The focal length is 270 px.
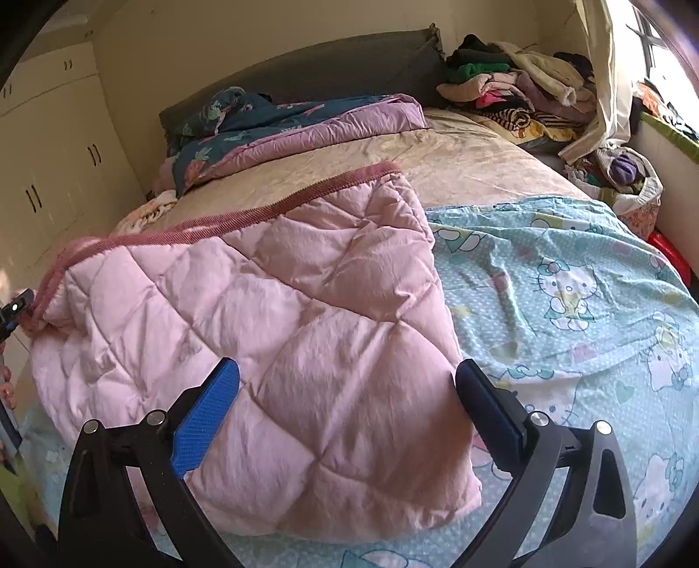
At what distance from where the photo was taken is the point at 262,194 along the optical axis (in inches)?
26.97

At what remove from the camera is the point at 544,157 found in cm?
99.5

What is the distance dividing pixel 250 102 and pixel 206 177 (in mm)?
595

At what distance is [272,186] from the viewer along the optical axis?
71.1 cm

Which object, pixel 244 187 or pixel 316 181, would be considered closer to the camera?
pixel 316 181

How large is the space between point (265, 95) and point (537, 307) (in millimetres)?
1840

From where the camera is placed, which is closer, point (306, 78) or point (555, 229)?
point (555, 229)

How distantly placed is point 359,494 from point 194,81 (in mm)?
2503

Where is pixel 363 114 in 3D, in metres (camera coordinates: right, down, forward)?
(0.065, -0.694, 0.923)

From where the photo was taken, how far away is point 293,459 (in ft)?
0.326

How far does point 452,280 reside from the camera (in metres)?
0.292

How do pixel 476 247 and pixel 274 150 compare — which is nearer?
pixel 476 247

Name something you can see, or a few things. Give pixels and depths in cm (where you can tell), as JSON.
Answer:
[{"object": "jacket", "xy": [261, 315]}, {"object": "cartoon-cat sheet", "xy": [568, 279], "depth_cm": 23.9}]

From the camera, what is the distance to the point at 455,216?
0.355 meters

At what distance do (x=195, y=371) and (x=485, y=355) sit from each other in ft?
0.747

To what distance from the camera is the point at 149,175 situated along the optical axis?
1951 millimetres

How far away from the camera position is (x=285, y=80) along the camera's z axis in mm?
1355

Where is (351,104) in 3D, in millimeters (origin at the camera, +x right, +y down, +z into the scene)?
(17, -787, 969)
